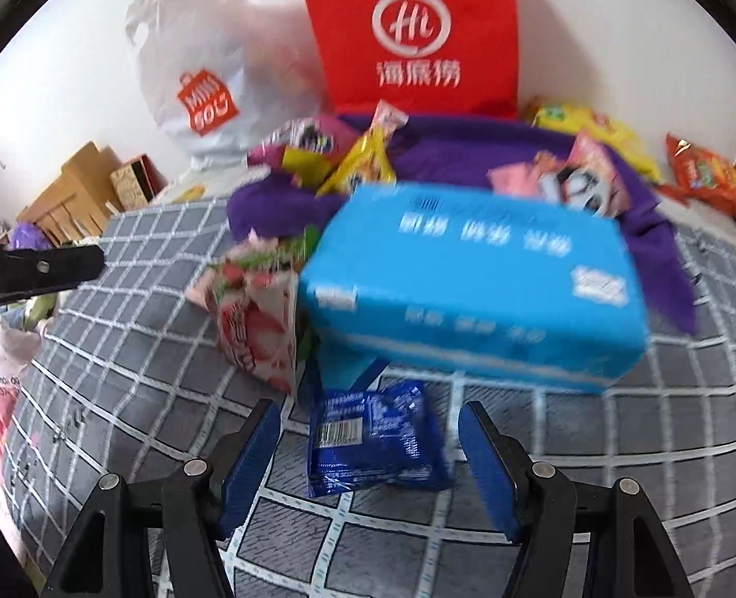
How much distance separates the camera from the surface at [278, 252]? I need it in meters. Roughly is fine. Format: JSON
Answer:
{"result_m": 0.16}
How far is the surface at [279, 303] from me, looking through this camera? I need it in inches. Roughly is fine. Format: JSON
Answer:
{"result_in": 6}
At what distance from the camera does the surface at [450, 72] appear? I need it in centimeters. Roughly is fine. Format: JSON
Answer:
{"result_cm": 28}
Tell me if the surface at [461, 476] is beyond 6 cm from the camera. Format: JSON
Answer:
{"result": true}
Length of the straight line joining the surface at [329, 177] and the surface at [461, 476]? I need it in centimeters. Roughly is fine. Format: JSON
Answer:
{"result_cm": 23}
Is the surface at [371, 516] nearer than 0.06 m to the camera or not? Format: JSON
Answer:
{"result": false}
